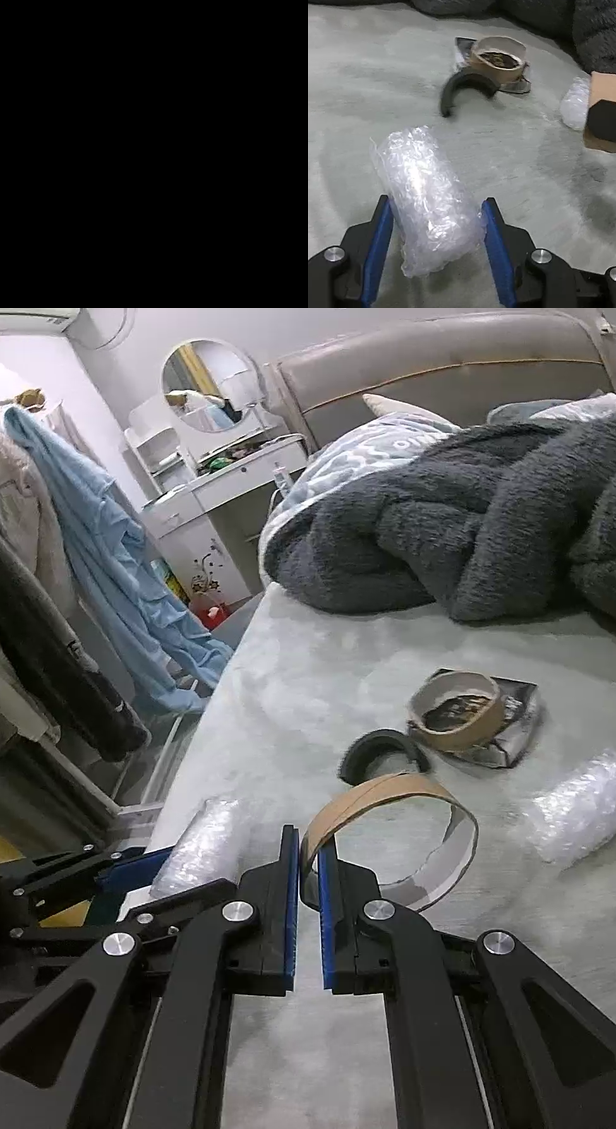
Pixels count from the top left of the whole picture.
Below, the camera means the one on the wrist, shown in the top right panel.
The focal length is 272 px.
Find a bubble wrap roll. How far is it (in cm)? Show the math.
Location: (428, 196)
Opposite edges: (393, 208), (464, 189)
Size in the image = √((464 - 393)² + (208 - 189)²) = 73 px
Physical size ≈ 3.0 cm
Distance from the camera = focal length · physical size / size in the image = 272 · 3.0 / 73 = 11.2 cm
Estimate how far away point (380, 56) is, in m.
0.240
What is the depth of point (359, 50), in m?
0.242
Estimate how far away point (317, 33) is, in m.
0.253
